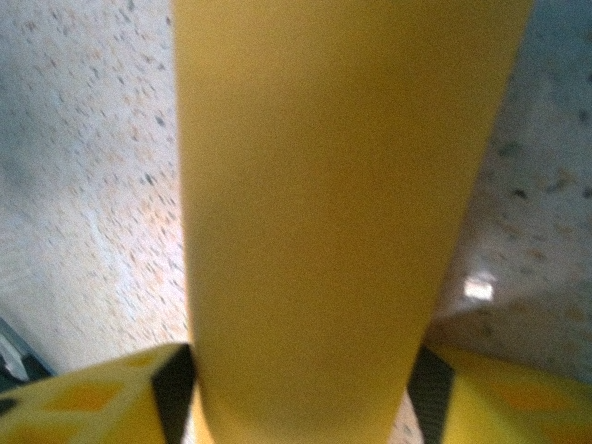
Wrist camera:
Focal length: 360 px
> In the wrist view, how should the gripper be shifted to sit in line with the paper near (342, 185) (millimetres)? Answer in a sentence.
The in-plane displacement between the gripper axis and the paper near (342, 185) amounts to 6 millimeters right and 52 millimeters up.
